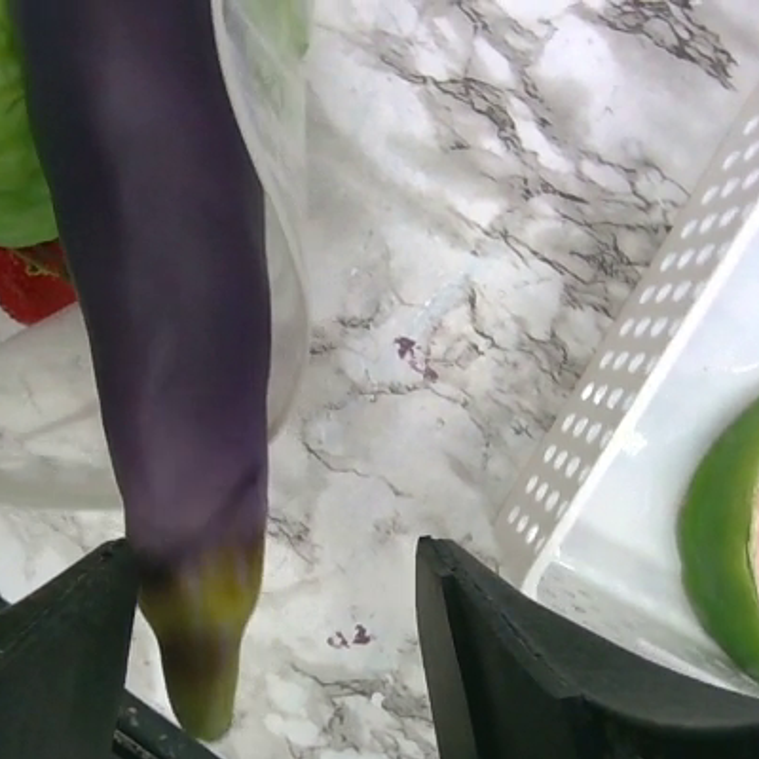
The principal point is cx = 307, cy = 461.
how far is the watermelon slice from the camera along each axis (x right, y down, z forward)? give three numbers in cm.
(17.8, 2.5, 29.7)

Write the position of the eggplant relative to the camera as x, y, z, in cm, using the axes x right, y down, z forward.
(-3.0, -5.4, 14.9)

